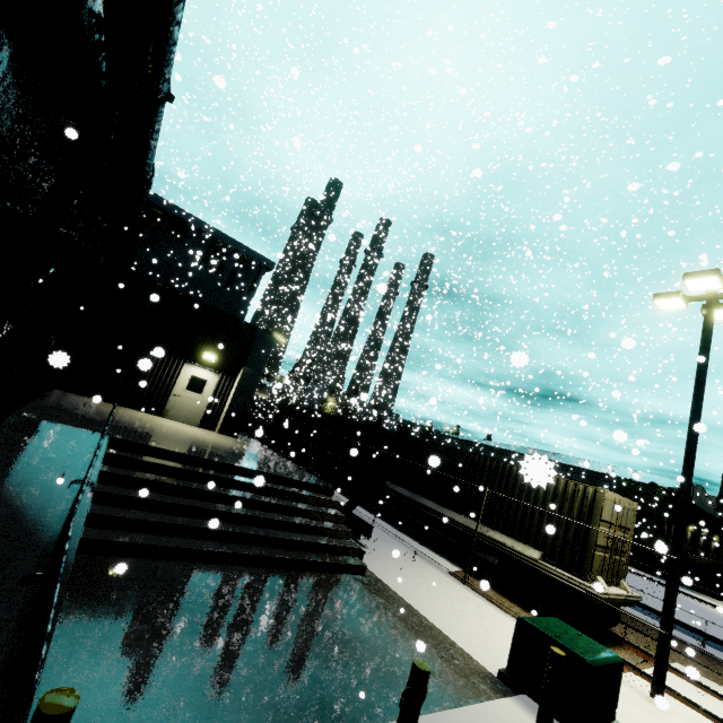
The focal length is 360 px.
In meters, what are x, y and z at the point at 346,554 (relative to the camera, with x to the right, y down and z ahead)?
(-0.41, 5.16, 9.68)

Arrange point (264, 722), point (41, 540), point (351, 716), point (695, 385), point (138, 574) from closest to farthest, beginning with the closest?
point (264, 722), point (351, 716), point (41, 540), point (138, 574), point (695, 385)

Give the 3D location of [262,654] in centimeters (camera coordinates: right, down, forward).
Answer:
(-140, 416, 512)

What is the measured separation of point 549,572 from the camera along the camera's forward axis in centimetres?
1084

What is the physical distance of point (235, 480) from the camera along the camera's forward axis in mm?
9492

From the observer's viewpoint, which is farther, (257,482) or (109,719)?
(257,482)

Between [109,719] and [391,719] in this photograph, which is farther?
[391,719]

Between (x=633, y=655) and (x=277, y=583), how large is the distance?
10.7m

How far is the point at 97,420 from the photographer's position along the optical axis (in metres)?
9.64

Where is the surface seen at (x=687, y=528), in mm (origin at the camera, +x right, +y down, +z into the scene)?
(34457, 17616, 38219)

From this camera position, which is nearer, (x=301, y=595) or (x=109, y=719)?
(x=109, y=719)

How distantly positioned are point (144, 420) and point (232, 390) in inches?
169

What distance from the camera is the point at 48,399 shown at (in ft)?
33.8

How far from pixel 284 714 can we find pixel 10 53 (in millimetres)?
9919

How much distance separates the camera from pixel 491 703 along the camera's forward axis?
570 cm

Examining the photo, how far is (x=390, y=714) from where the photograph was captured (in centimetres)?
480

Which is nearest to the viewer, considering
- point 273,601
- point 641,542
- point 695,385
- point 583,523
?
point 273,601

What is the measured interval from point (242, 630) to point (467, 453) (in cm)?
1120

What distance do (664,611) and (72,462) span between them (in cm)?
1283

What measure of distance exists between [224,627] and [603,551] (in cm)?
1077

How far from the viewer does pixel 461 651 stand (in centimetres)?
721

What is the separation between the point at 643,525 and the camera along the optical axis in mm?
34406

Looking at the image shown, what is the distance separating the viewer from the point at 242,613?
19.4 feet
